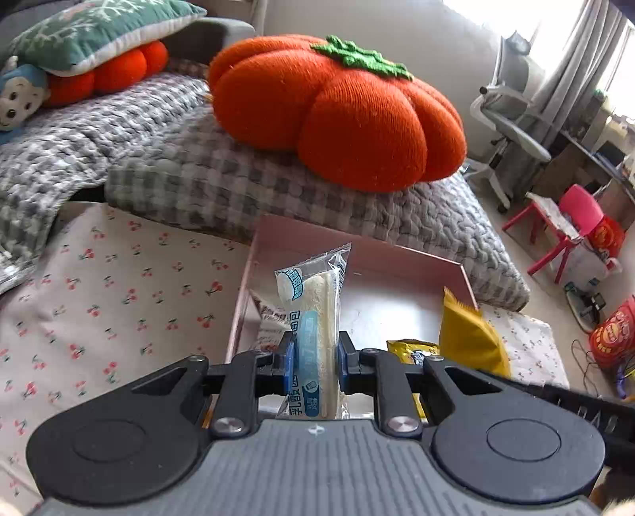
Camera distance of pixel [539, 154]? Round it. 119 centimeters.
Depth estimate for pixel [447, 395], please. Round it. 7 centimeters.
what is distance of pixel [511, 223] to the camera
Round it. 130 centimeters.
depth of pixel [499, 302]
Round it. 39 centimeters.
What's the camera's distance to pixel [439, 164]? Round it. 31 centimeters.
